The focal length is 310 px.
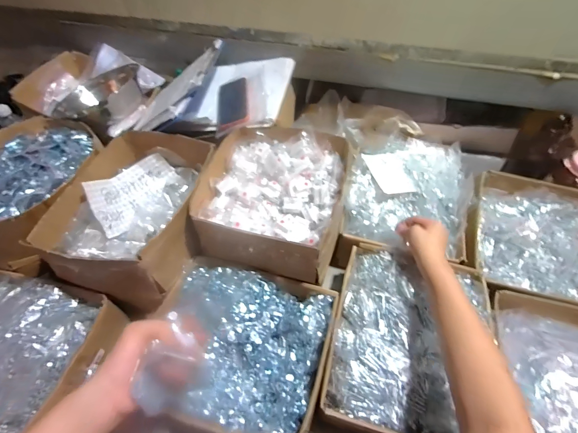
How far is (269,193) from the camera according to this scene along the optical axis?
25.80 inches

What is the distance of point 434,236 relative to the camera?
1.788 feet

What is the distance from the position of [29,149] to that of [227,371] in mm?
683

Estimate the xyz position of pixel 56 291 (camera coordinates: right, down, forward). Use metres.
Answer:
(-0.455, 0.146, 0.599)

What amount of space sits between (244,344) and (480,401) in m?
0.352

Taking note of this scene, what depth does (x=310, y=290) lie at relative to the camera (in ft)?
1.949

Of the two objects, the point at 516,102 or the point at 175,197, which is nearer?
the point at 175,197

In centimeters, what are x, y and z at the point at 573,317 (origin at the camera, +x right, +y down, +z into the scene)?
(58.6, 20.8, 63.2)

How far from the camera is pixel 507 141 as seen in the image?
0.821 m

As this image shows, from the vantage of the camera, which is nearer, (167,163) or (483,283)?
(483,283)

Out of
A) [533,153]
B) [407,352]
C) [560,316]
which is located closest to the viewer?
[407,352]

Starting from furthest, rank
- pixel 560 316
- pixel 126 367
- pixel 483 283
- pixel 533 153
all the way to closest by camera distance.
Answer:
pixel 533 153 → pixel 560 316 → pixel 483 283 → pixel 126 367

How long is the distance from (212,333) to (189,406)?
4.42 inches

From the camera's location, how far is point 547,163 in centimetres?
79.5

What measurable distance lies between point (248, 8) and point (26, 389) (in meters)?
0.943

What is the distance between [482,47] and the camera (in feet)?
2.317

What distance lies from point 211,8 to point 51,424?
0.916 metres

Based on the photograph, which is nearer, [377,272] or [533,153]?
[377,272]

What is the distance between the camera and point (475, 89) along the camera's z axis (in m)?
0.809

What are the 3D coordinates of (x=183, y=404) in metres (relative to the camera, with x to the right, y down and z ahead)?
(-0.163, 0.290, 0.472)

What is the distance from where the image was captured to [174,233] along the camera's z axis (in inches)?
22.62

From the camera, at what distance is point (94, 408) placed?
0.316 m

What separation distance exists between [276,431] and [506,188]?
75.6 centimetres
